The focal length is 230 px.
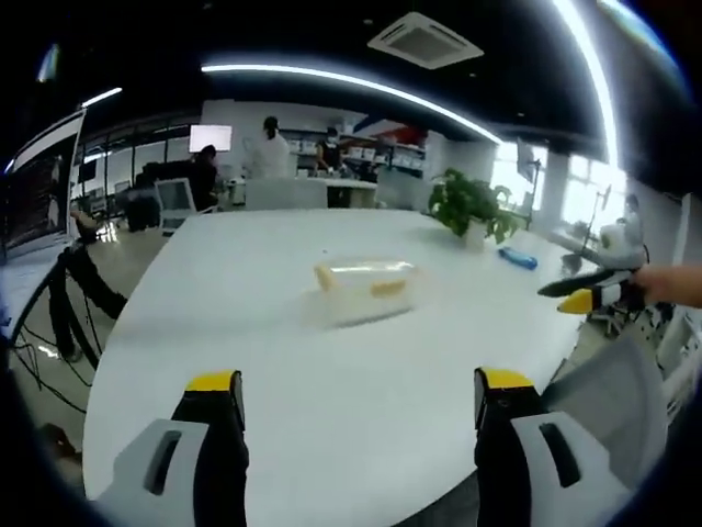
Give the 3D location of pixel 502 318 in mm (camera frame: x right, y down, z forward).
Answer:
(306, 117, 414)

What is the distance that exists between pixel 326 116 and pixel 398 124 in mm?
1829

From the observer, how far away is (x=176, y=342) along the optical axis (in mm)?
256

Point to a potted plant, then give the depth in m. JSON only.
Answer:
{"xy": [472, 206], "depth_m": 0.751}

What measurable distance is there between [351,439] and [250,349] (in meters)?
0.183

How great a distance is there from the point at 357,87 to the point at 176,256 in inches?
184.67

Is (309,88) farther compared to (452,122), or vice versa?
(452,122)

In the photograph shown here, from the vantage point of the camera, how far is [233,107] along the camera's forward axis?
3.472m

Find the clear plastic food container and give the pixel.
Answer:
(365, 288)

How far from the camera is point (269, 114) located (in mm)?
3883

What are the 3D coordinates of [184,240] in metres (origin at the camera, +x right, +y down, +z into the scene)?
(-0.577, -0.075, 0.616)

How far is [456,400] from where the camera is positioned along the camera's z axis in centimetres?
24.0

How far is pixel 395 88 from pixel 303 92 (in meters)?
1.873

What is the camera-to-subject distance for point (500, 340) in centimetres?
34.9

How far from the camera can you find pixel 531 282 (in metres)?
0.610

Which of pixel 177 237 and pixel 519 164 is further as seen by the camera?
pixel 519 164

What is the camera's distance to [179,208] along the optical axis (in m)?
1.512

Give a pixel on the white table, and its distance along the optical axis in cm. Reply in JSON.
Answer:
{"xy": [274, 362], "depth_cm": 27.2}

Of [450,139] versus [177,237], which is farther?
[450,139]

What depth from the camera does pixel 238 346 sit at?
0.285 metres
